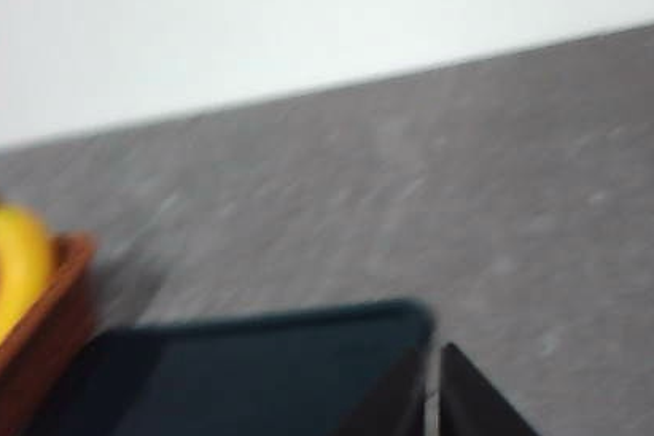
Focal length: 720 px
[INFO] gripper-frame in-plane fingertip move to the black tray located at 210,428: Left 13 cm, down 21 cm.
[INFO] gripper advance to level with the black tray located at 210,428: 25 cm.
